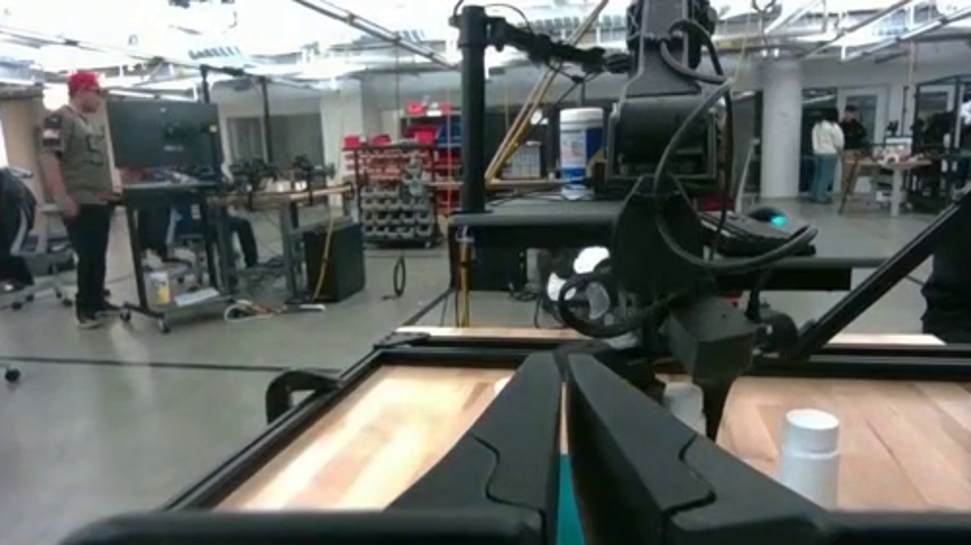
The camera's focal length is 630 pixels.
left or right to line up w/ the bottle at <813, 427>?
right
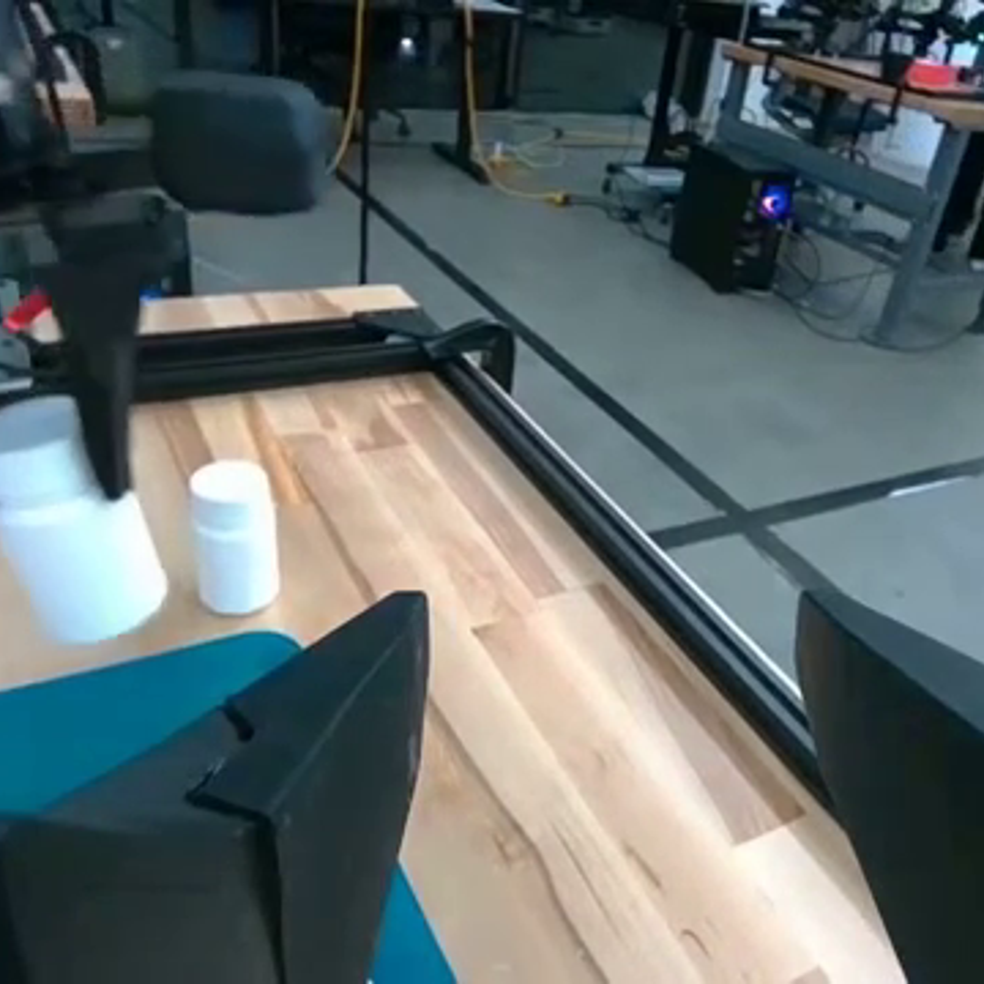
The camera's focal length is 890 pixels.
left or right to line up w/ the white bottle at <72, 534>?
left
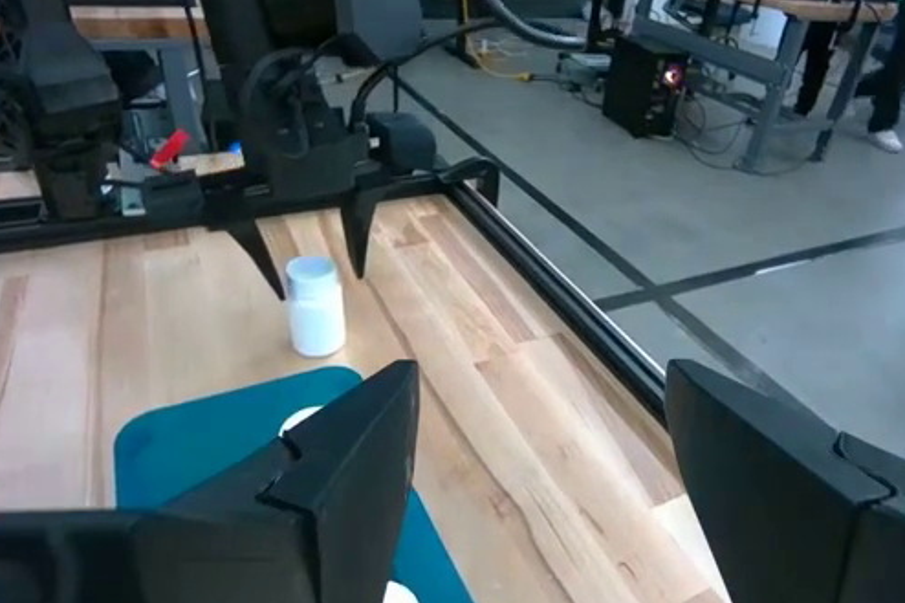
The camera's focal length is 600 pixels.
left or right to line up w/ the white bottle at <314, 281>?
left
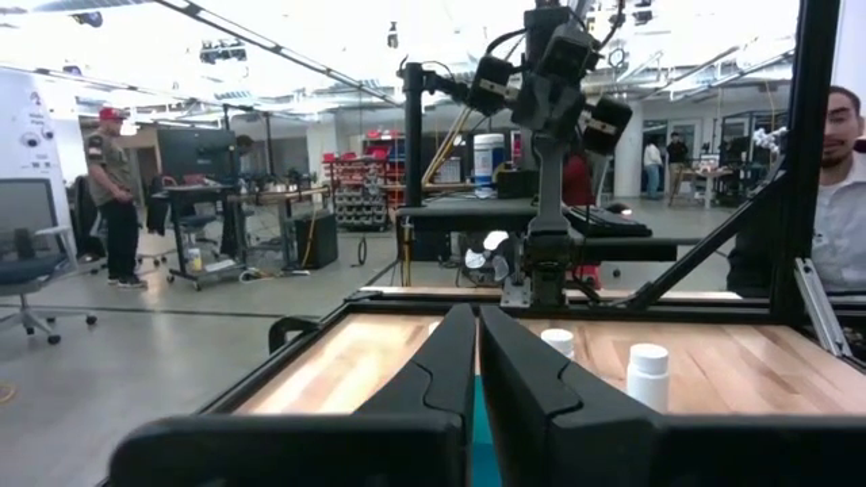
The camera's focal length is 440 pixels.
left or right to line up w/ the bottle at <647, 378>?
right
